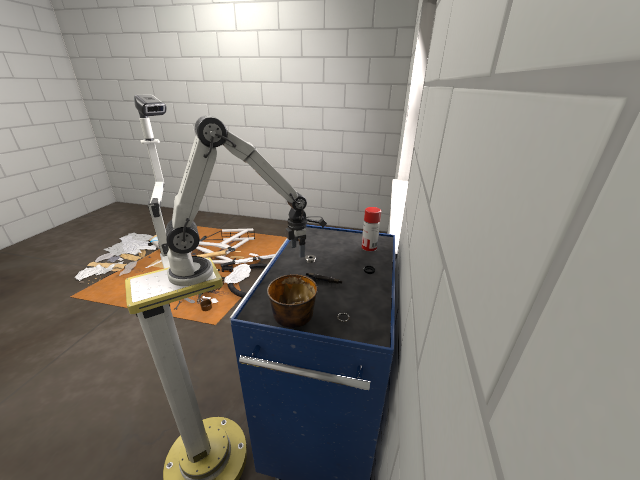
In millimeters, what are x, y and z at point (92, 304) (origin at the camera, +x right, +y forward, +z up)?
(-1801, 2338, -511)

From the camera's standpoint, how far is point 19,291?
2.468 meters

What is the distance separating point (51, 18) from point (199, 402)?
437.3cm

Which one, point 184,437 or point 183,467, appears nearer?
point 184,437

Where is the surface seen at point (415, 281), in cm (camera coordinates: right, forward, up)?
(22.0, 67.9, -9.5)

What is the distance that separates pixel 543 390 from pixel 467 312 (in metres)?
0.140

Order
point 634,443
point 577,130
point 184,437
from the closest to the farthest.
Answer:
point 634,443
point 577,130
point 184,437

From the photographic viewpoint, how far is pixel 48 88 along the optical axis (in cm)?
331.4

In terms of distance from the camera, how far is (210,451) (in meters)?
1.321

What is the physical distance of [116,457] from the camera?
54.81 inches

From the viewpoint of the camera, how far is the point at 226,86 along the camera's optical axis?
3223 mm

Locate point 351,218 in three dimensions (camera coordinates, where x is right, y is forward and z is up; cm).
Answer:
(38.4, 359.8, 26.2)

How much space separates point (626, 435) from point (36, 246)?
4347 mm

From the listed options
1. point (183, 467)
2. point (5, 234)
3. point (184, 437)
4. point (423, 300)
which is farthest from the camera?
point (5, 234)

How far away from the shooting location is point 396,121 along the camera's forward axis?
9.845 ft

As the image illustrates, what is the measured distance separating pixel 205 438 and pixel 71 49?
445.1 centimetres

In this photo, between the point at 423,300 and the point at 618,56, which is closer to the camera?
the point at 618,56

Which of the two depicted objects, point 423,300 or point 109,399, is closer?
point 423,300

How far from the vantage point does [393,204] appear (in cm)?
193.1

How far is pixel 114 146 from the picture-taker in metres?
3.901

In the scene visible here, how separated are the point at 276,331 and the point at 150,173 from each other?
397.7 cm

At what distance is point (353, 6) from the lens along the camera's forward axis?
8.710ft

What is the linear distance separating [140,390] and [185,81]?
10.245 feet
